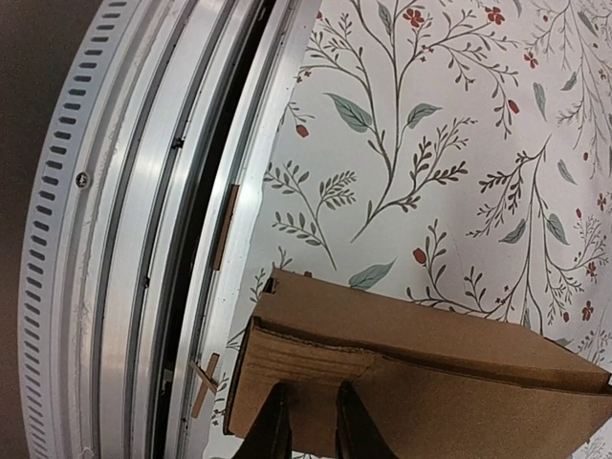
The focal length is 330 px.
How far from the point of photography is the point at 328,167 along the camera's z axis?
7.49 inches

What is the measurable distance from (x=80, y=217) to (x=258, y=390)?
0.576 feet

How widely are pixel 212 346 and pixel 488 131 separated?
0.786ft

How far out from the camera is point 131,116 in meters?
0.185

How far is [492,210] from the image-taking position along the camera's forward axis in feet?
0.637

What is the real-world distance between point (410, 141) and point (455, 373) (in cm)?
14.2

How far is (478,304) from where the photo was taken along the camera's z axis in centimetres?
19.4

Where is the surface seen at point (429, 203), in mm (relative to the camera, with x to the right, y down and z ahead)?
(76, -15, 193)

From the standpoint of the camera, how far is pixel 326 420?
0.304ft

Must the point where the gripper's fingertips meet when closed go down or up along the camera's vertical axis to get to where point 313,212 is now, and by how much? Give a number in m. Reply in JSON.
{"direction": "up", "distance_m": 0.061}

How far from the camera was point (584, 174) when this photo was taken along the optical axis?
197 mm

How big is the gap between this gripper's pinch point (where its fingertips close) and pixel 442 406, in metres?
0.047

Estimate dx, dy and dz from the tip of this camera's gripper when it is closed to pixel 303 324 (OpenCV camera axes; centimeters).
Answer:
(-0.2, -2.3, 0.6)

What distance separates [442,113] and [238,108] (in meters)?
0.135

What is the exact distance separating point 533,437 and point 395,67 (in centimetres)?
22.1

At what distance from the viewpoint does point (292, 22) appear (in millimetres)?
201

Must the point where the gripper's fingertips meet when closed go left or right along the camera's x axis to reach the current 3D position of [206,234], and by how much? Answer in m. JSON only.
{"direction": "left", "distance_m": 0.068}

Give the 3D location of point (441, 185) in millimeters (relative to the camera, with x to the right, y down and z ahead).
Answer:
(84, -27, 193)

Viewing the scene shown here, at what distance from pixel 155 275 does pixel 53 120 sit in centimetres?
14.4

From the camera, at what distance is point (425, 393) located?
0.094 m

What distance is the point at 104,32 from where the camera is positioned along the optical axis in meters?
0.183

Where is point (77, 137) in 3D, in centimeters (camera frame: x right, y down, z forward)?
(-16.0, -6.3, 18.3)
